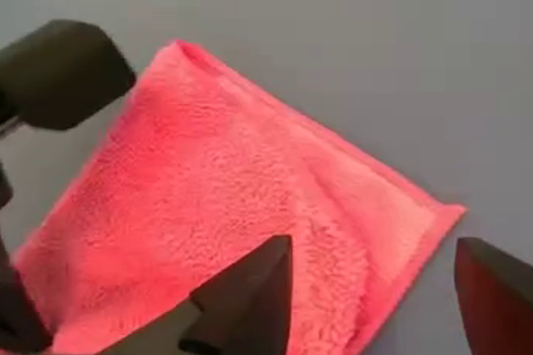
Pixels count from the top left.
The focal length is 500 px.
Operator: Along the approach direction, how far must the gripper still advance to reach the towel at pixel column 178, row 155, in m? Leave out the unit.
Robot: 0.107
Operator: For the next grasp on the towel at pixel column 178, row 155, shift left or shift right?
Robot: left
